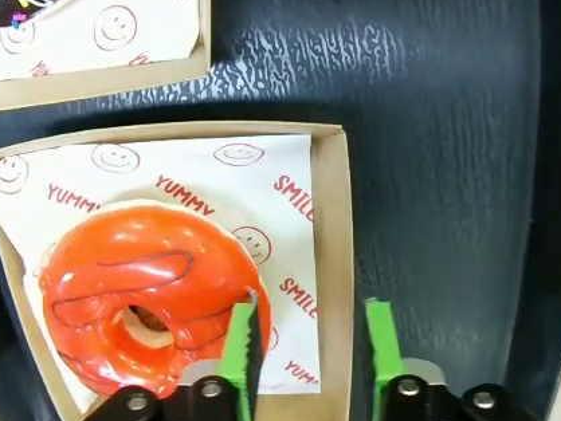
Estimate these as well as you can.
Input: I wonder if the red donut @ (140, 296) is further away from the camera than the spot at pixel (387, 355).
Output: yes
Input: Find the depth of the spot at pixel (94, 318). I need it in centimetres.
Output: 16.9
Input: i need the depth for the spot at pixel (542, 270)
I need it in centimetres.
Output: 19.2
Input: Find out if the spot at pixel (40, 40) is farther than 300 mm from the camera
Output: no
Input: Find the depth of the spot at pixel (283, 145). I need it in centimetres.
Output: 16.6
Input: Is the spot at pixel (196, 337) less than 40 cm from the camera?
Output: yes
